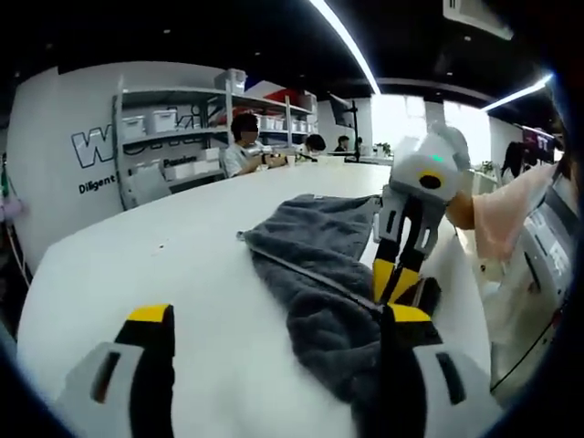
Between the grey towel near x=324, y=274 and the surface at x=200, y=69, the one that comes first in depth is the grey towel near x=324, y=274.
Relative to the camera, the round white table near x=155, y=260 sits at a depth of 32.2 centimeters.
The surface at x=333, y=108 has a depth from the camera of 175.2 centimeters.
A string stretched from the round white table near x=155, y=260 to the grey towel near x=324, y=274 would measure 33.1 centimeters.
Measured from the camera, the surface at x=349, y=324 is 17.7 centimeters away.
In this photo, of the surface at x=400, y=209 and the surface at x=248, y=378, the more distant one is the surface at x=400, y=209.
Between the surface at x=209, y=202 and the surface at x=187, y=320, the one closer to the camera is the surface at x=187, y=320.
